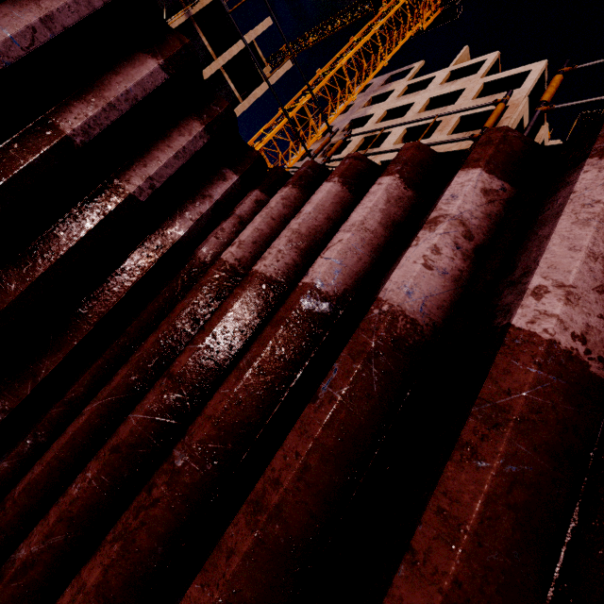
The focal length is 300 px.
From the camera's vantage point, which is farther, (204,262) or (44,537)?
(204,262)

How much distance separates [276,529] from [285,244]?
5.07 feet

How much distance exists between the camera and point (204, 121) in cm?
266

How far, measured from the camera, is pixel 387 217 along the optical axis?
1772 millimetres

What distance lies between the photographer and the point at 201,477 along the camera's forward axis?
1.30m

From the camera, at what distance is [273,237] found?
242 cm

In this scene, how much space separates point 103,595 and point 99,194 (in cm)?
243

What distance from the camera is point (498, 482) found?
0.76 meters

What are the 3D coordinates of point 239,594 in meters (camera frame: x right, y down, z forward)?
(-0.19, 0.89, 0.92)

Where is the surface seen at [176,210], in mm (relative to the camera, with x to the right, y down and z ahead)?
(-1145, -834, 2766)

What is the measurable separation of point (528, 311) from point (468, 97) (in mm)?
27095

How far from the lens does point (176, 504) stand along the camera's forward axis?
4.13 feet

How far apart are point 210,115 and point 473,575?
326 centimetres

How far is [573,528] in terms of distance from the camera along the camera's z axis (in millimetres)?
743

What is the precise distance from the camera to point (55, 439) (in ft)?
7.11

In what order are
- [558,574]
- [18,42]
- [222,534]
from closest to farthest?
[558,574]
[222,534]
[18,42]

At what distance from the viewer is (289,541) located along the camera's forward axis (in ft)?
3.19

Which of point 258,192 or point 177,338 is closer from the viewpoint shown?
point 177,338

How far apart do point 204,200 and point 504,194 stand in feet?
7.81

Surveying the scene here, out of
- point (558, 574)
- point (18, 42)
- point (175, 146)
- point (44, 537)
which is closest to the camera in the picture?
point (558, 574)

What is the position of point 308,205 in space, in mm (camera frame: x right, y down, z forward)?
(45, -703, 2193)

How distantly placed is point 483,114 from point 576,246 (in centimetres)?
2435
